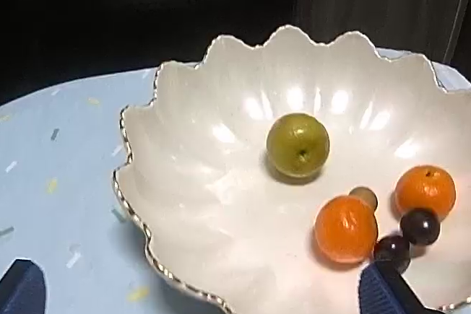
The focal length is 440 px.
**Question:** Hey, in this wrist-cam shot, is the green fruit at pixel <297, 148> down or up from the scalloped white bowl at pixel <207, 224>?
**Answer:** up

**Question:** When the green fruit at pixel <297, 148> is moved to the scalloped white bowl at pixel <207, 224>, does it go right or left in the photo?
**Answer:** left

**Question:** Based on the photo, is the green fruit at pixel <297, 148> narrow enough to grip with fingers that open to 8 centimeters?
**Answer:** yes

